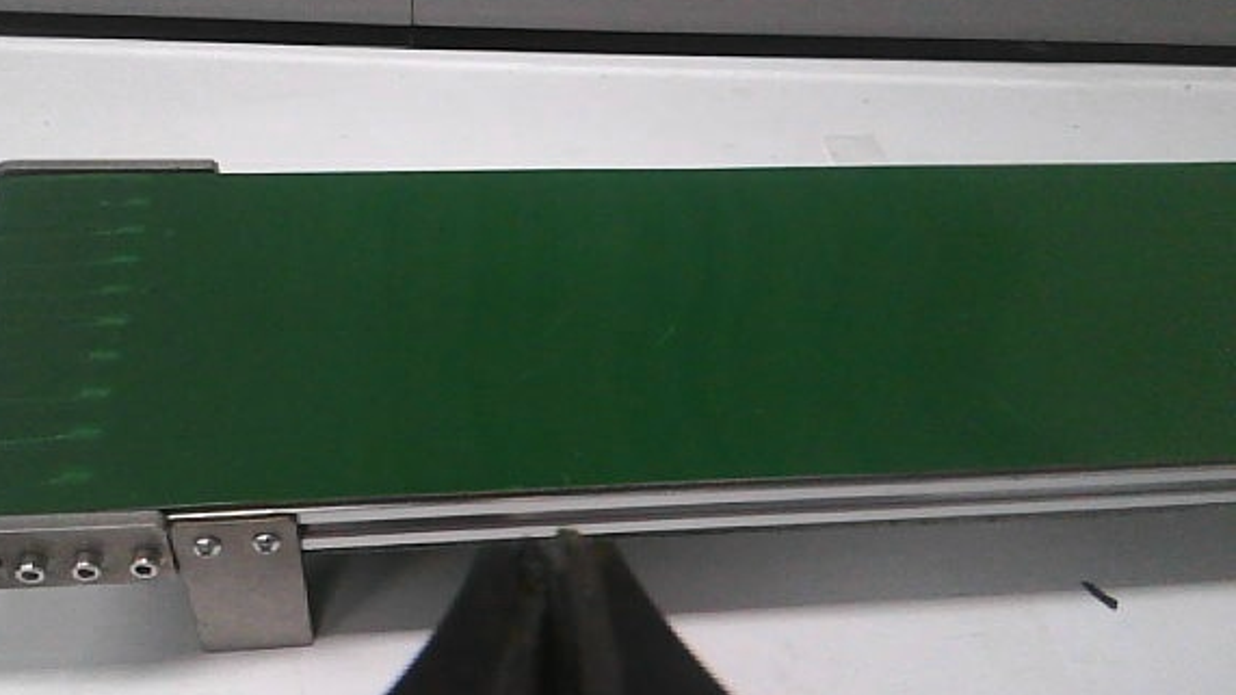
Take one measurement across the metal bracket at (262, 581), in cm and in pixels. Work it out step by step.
Actual size ≈ 3.3 cm
Endpoints: (188, 587), (306, 579)
Size in pixels = √((306 - 188)² + (587 - 579)²) = 118 px
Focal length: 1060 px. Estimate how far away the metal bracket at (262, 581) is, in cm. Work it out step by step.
Depth = focal length × actual size / size in pixels = 1060 × 3.3 / 118 = 29.6 cm
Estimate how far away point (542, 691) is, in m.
0.10
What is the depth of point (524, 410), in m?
0.32
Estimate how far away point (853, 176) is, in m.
0.41
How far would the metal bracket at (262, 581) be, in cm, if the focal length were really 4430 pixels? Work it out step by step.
Depth = focal length × actual size / size in pixels = 4430 × 3.3 / 118 = 123.9 cm
